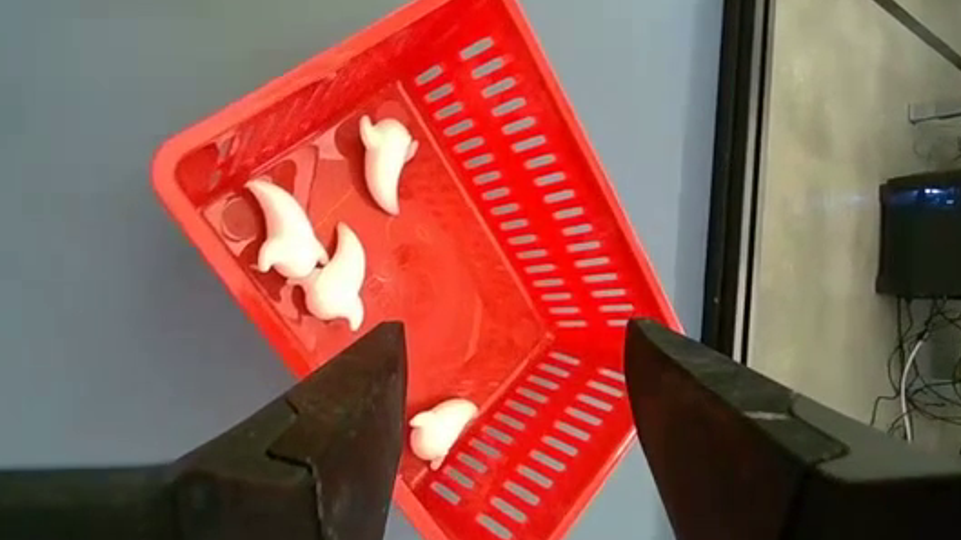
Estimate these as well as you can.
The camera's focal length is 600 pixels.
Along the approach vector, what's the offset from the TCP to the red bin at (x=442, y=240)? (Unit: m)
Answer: 0.113 m
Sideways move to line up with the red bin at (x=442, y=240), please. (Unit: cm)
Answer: 1.6 cm to the left
